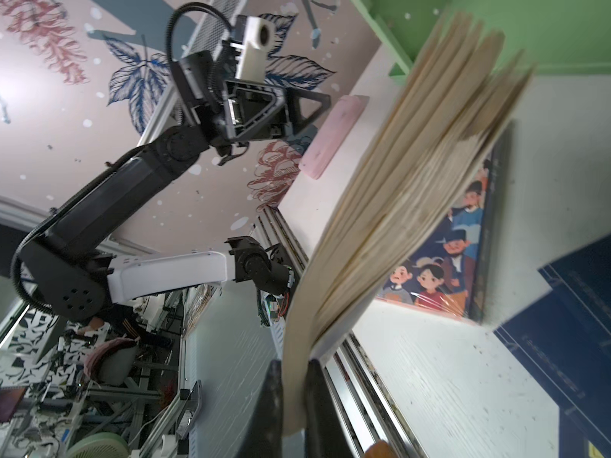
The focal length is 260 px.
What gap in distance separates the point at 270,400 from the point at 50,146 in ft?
2.586

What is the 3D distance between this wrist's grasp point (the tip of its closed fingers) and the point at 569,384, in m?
0.252

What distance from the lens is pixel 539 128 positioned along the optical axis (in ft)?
1.030

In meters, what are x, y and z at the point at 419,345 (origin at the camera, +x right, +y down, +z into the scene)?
(0.139, 0.133, 0.324)

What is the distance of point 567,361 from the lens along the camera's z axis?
0.219 metres

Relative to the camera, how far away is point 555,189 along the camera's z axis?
0.282 meters

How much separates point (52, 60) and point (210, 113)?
0.427 meters

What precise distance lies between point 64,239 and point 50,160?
1.317 ft

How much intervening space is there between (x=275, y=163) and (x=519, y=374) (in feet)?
2.211

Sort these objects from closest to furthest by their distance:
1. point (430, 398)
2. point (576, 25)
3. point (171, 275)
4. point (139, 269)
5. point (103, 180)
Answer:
point (576, 25)
point (430, 398)
point (103, 180)
point (139, 269)
point (171, 275)

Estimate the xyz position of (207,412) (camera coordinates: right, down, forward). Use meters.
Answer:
(-0.237, 0.412, 0.614)

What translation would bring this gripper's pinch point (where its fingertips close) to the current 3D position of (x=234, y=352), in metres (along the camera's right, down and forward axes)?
(-0.171, 0.234, 0.534)

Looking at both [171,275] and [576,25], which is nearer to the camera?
[576,25]

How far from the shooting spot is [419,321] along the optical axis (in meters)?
0.334

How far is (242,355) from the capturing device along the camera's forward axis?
1.952ft

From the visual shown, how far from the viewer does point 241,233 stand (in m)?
0.838

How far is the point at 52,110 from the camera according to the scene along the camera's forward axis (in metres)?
0.537

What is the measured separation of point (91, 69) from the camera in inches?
20.93

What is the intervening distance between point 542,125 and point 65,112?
2.812ft

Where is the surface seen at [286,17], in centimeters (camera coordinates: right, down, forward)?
(-4.8, -48.5, 61.9)

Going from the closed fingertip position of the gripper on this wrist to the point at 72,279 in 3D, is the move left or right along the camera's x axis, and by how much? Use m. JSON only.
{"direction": "left", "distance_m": 0.311}

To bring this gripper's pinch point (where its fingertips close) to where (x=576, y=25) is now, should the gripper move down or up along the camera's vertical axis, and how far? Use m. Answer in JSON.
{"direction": "up", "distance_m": 0.196}

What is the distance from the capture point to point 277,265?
1.752 feet

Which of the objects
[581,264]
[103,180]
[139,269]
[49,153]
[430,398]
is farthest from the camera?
[49,153]

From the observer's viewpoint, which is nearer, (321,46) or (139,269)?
(139,269)

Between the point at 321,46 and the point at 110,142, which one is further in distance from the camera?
the point at 321,46

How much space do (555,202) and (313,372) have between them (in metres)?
0.327
